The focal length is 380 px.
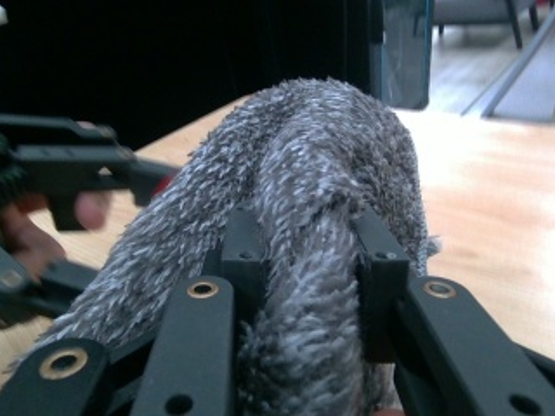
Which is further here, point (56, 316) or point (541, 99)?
point (541, 99)

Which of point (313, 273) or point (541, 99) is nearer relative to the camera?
point (313, 273)

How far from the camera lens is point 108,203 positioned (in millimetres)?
182

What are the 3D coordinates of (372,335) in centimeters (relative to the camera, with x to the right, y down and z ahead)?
(1.9, 2.6, 7.7)

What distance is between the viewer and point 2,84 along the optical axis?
82.1 cm

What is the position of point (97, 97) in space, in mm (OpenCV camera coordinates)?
(-487, -299, 1005)

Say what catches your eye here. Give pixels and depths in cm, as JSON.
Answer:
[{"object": "grey fuzzy cloth", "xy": [309, 215], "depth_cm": 8.0}]

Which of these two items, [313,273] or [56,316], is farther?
[56,316]

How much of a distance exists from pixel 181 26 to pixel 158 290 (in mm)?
1292

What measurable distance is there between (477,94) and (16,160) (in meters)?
2.420

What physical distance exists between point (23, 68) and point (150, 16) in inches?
16.06

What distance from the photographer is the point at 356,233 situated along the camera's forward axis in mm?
83

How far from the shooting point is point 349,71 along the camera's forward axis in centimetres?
140.9

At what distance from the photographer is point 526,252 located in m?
0.276

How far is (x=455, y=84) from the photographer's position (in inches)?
92.47

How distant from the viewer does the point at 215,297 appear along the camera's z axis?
2.64 inches

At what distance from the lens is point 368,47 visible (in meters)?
1.368

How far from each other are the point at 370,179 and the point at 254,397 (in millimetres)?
59
